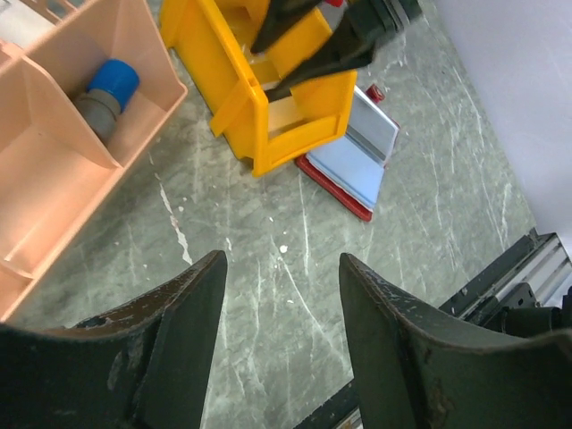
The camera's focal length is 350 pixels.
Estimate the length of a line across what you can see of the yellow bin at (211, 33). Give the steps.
Physical size ≈ 12.3 cm
Opposite edges: (203, 95), (329, 27)
Size in the image = √((329 - 203)² + (95 - 27)²) = 143 px
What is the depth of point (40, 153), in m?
0.212
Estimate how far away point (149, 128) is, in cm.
27.8
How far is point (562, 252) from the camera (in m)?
0.626
